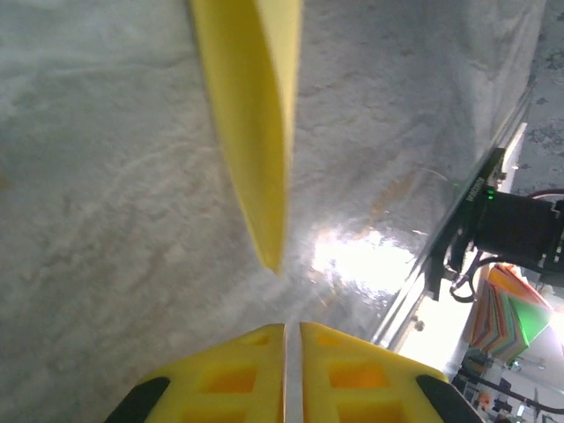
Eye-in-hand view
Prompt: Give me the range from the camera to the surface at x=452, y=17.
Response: 18.2 centimetres.

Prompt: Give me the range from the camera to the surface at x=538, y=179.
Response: 59.7 centimetres.

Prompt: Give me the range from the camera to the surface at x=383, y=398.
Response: 5.7 centimetres.

